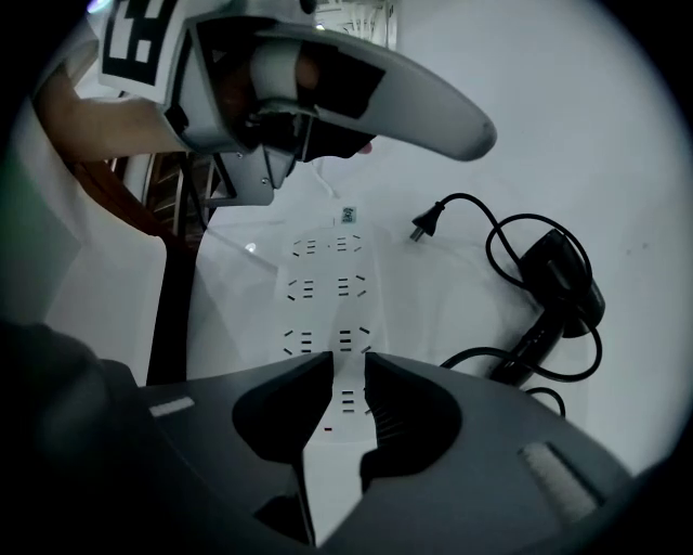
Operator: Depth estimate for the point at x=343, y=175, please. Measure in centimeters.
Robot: 24.8 cm
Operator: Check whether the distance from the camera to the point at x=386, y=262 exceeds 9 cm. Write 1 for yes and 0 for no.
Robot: 1
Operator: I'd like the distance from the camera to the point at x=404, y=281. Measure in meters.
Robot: 0.175 m
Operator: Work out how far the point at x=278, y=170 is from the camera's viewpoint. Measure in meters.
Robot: 0.086 m
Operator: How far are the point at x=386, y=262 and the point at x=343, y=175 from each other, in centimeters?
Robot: 17.1 cm
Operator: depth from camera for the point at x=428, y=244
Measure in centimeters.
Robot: 19.2 cm
